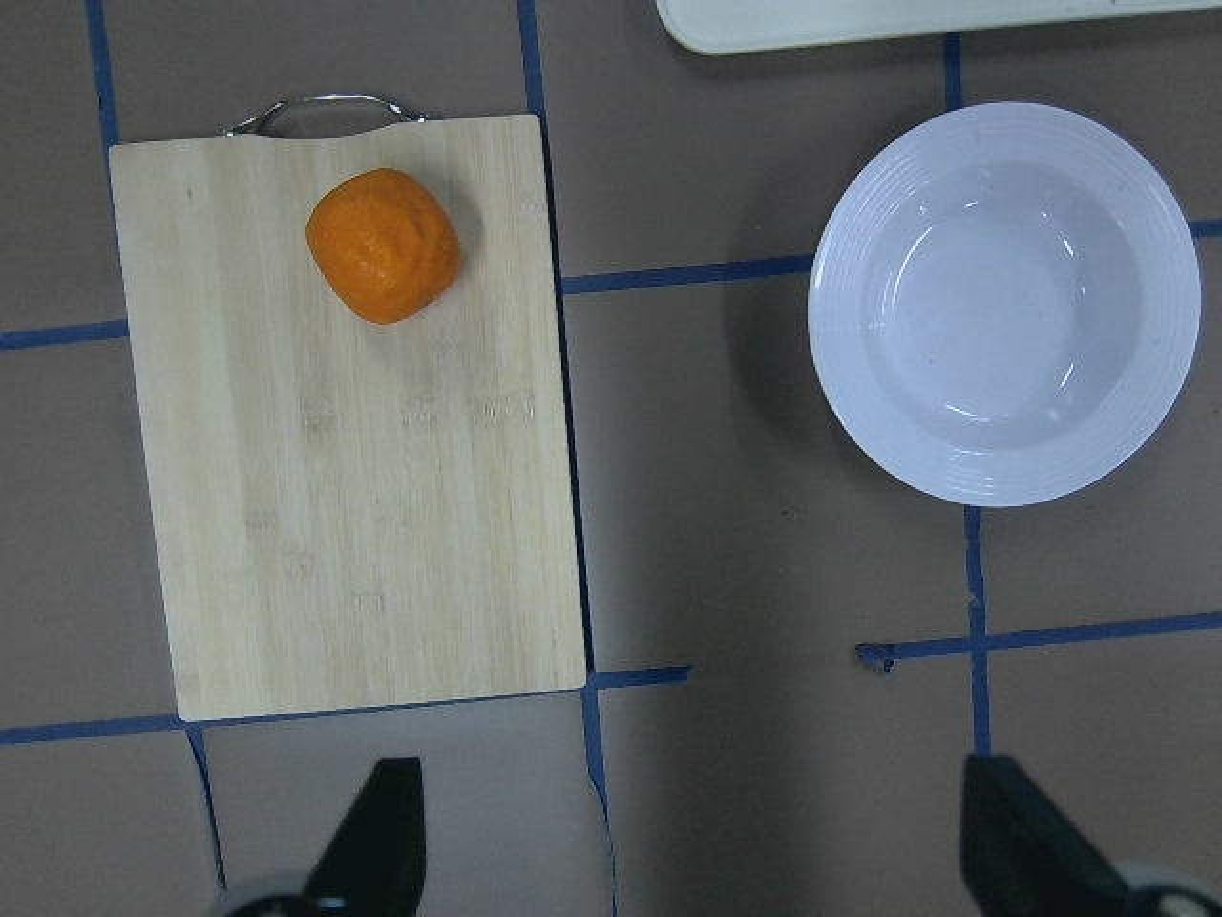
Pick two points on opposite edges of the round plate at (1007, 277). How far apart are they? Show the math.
Physical size ≈ 22.1 cm
Edge pixels: (1004, 104), (1004, 505)
Size in the image = 505 − 104 = 401 px
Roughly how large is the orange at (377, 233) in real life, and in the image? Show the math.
Physical size ≈ 6.9 cm
Edge pixels: (344, 184), (425, 304)
Size in the image = √((425 − 344)² + (304 − 184)²) = 145 px
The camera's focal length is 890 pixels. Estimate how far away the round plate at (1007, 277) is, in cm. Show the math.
Depth = focal length × physical size / size in the image = 890 × 22.1 / 401 = 49.0 cm
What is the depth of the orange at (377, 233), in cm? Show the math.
Depth = focal length × physical size / size in the image = 890 × 6.9 / 145 = 42.4 cm
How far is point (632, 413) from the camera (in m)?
0.523
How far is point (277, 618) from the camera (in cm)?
51.8
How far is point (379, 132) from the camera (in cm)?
49.4
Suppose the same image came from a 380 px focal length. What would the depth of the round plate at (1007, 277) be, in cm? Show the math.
Depth = focal length × physical size / size in the image = 380 × 22.1 / 401 = 20.9 cm
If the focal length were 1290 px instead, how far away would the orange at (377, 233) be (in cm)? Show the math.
Depth = focal length × physical size / size in the image = 1290 × 6.9 / 145 = 61.4 cm
